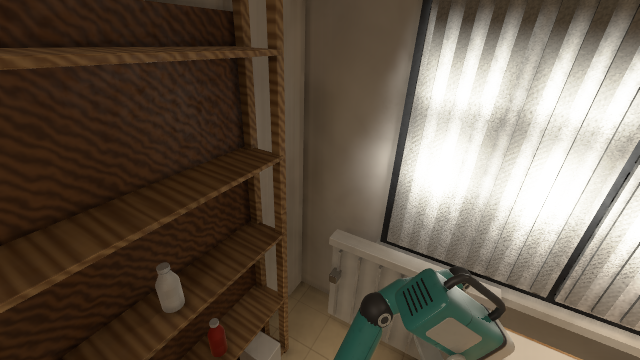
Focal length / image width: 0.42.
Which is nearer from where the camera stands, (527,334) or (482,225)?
(482,225)

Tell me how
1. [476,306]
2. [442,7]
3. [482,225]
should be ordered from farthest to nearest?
[482,225] > [442,7] > [476,306]

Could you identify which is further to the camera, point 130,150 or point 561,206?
point 561,206

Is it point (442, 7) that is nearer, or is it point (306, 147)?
point (442, 7)

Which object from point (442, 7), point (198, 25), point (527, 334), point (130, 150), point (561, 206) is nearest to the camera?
point (130, 150)

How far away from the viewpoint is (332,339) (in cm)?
210.0

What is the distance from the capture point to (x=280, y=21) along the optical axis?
1061 mm

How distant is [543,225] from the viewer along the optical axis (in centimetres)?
134.3

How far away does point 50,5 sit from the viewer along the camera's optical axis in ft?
2.220

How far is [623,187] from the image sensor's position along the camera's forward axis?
3.824 ft

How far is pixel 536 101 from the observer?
117.7 centimetres

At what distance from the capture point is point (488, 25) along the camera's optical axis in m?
1.171

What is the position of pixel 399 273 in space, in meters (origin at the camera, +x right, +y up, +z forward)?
(0.493, -0.580, 1.730)

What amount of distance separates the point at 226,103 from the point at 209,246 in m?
0.690

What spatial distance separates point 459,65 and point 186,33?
1139 millimetres

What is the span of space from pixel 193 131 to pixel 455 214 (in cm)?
138.8

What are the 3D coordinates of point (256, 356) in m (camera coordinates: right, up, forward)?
(-0.392, -1.090, 1.722)

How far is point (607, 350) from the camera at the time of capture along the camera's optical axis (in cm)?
150.2

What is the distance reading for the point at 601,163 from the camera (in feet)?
3.773

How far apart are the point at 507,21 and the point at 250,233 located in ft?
4.962

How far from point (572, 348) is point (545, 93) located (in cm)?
147.7

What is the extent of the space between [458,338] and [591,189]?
123.0 centimetres

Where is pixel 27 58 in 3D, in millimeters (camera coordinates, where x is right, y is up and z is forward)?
(-527, 219, 503)
